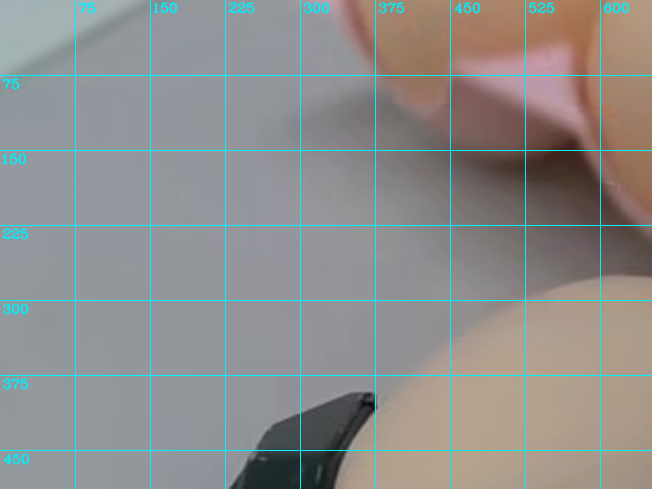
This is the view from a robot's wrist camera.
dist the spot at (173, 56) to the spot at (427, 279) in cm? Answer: Approximately 8.0 centimeters.
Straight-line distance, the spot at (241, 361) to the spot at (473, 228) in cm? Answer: Estimated: 3.9 centimeters.
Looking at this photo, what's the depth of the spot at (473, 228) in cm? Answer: It's 13.9 centimeters away.
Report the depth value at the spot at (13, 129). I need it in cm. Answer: Depth: 17.9 centimeters.
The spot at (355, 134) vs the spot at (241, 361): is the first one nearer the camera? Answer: No.
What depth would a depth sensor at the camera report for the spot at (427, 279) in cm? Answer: Estimated at 13.3 centimeters.
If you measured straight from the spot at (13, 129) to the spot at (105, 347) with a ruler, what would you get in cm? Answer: Around 6.1 centimeters, point to point.
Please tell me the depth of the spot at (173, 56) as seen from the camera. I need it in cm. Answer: Roughly 18.9 centimeters.
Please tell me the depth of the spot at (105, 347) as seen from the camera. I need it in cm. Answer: Looks like 13.4 centimeters.
